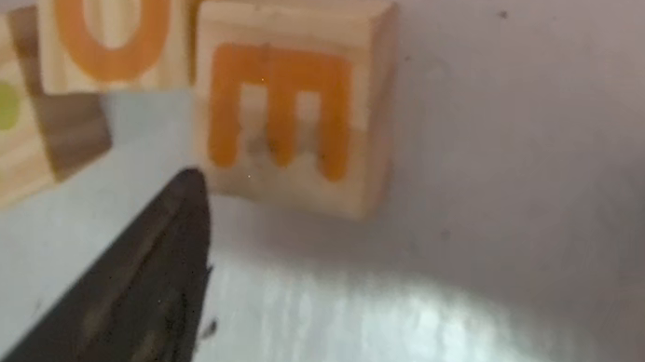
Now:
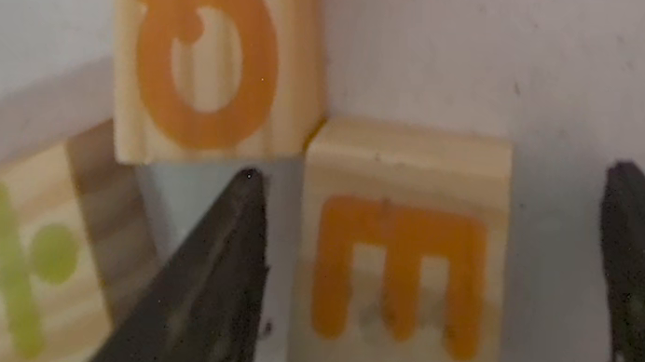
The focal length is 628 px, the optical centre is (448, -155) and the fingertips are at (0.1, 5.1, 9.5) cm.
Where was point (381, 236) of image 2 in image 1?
[263, 77]
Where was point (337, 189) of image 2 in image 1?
[225, 38]
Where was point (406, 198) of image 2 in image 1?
[283, 42]
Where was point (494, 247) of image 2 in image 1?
[358, 81]
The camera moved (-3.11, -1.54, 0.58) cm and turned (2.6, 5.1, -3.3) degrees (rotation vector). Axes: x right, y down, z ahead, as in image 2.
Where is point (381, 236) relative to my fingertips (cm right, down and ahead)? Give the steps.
In image 1: (263, 77)
Lens distortion: small
With the camera's turn undone = (263, 77) rotated by (-2.6, -5.1, 3.3) degrees = (182, 105)
Disparity in x = 182 − 381 = -199 px
Pixels from centre = 182 − 448 = -266 px
Depth = (focal length × move right − pixels from centre × move ahead) ÷ disparity = (628 × (-3.11) − (-266) × 0.58) ÷ (-199) = (-1953.08 − (-154.28)) ÷ (-199) = -1798.8 ÷ (-199) = 9.0 cm
Right of the camera ≈ -1.0 cm
Down from the camera ≈ 5.3 cm
From the fingertips = (right, down, depth) − fingertips = (-1.0, 5.3, 9.0) − (0.1, 5.1, 9.5) = (-1.1, 0.2, -0.5) cm
Would closing now pinch that exact spot? yes
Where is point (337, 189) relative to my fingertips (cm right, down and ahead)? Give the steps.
In image 1: (225, 38)
Lens distortion: small
With the camera's turn undone = (225, 38) rotated by (-2.6, -5.1, 3.3) degrees = (143, 62)
Disparity in x = 143 − 337 = -194 px
Pixels from centre = 143 − 448 = -305 px
Depth = (focal length × move right − pixels from centre × move ahead) ÷ disparity = (628 × (-3.11) − (-305) × 0.58) ÷ (-194) = (-1953.08 − (-176.9)) ÷ (-194) = -1776.18 ÷ (-194) = 9.2 cm
Right of the camera ≈ -1.6 cm
Down from the camera ≈ 4.7 cm
From the fingertips = (right, down, depth) − fingertips = (-1.6, 4.7, 9.2) − (0.1, 5.1, 9.5) = (-1.7, -0.4, -0.3) cm
Would closing now pinch that exact spot? yes
